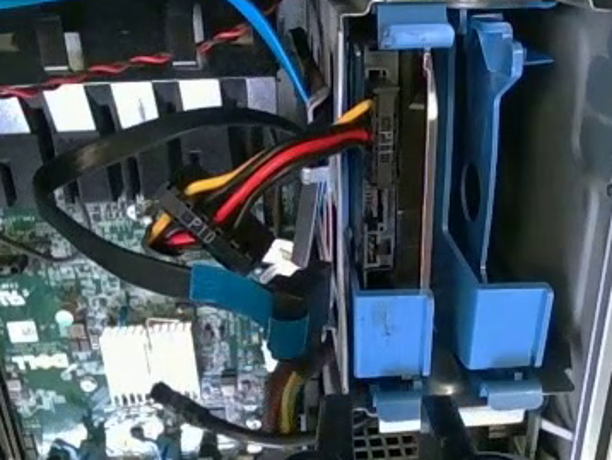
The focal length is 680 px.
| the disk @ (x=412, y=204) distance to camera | 6.9 in |
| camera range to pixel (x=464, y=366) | 8.0 in |
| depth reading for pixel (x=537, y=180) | 8.4 in |
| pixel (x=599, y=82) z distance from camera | 7.0 in |
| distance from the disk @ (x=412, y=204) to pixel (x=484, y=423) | 2.9 in |
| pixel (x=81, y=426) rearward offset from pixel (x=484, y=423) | 6.4 in |
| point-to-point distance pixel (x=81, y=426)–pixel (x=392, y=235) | 10.0 in |
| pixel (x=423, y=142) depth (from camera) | 6.6 in |
